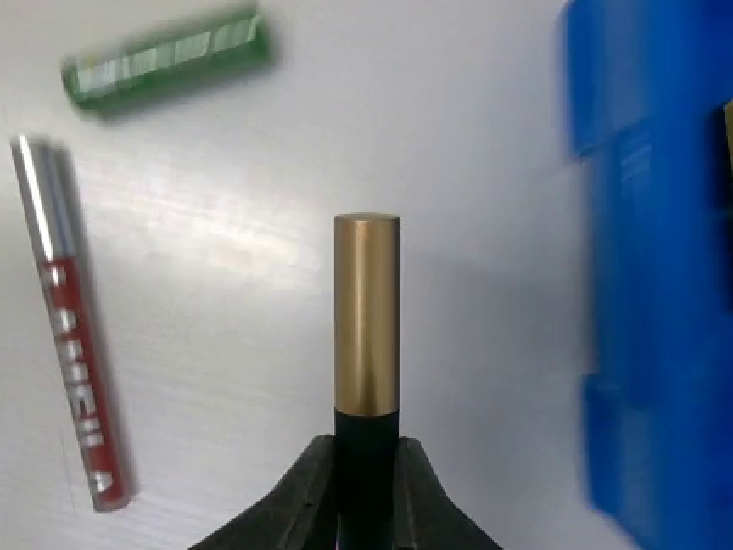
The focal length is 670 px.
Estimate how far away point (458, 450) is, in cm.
25.4
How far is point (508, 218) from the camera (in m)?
0.243
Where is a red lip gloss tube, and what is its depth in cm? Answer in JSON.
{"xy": [48, 207], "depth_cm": 22.6}
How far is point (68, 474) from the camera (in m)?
0.248
